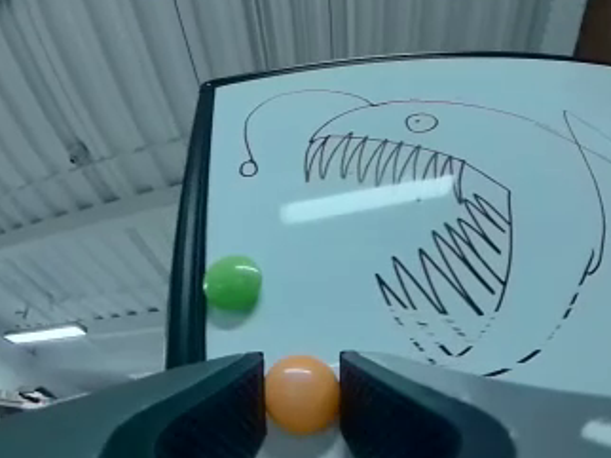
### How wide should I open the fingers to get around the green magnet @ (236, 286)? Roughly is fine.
~3 centimetres.

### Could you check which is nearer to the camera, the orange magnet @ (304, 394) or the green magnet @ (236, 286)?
The orange magnet.

